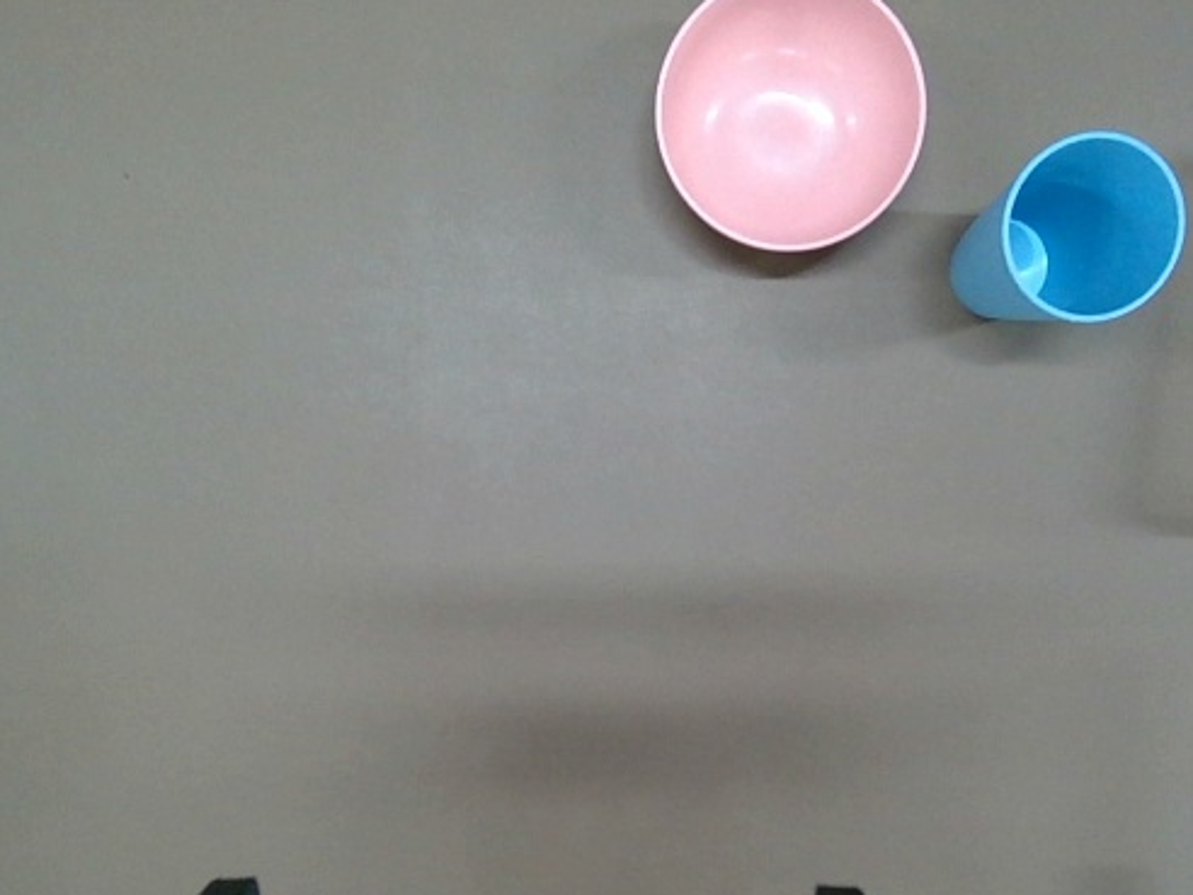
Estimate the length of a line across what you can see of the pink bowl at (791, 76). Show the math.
True size ≈ 13.5 cm
Edges: (655, 115), (925, 115)
Size in the image = 925 - 655 = 270 px
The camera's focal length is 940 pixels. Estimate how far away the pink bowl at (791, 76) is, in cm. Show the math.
Distance = focal length * true size / size in the image = 940 * 13.5 / 270 = 47.0 cm
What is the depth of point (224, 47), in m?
0.514
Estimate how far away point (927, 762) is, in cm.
56.6
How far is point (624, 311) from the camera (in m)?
0.532
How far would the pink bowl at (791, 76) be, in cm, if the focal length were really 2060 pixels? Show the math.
Distance = focal length * true size / size in the image = 2060 * 13.5 / 270 = 103.0 cm
